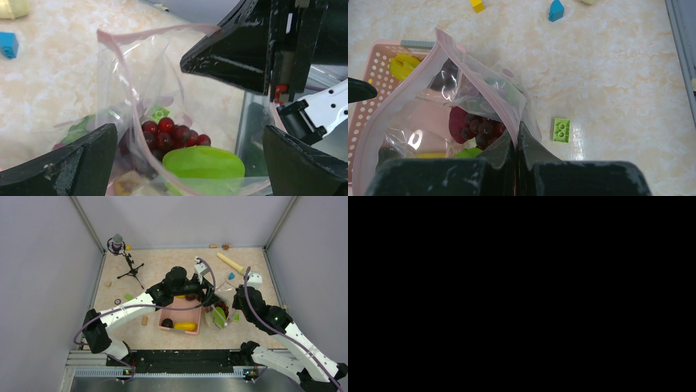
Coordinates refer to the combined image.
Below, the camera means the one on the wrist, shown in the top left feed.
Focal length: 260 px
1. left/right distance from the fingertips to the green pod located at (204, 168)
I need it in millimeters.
16 millimetres right
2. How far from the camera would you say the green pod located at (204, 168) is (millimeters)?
248 millimetres
